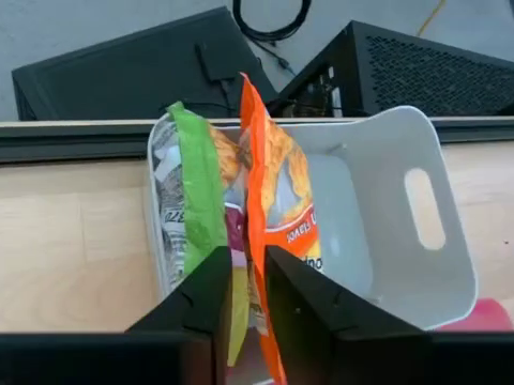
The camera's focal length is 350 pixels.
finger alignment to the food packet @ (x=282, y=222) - 1.4 centimetres right and 0.5 centimetres up.
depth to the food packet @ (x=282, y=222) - 12.2 centimetres.
